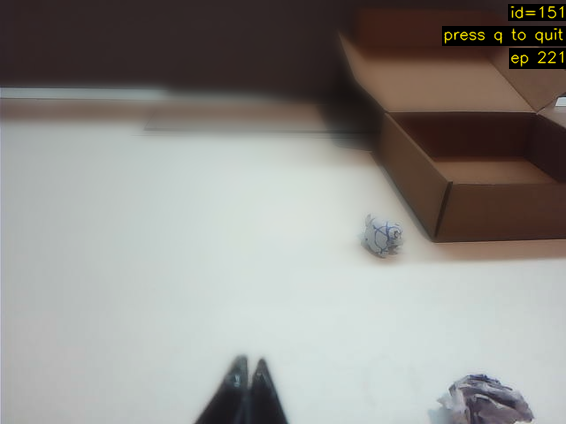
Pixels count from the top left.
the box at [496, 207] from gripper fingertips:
33.1 centimetres.
